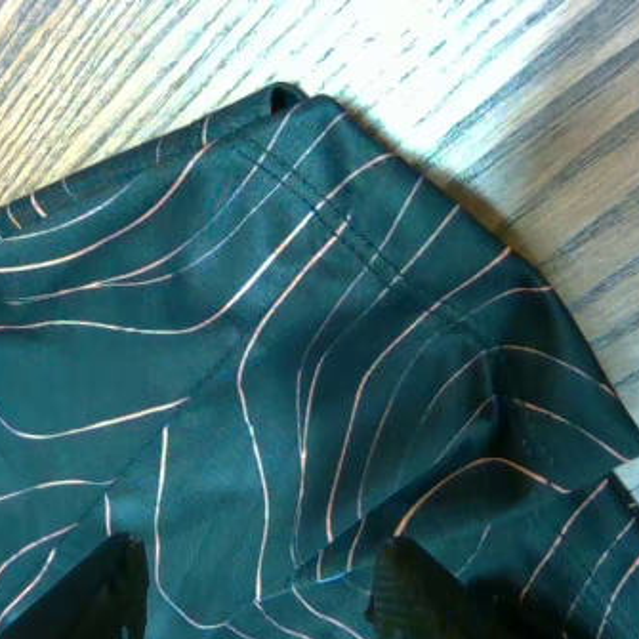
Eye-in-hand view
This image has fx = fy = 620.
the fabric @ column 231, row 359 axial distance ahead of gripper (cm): 6.5
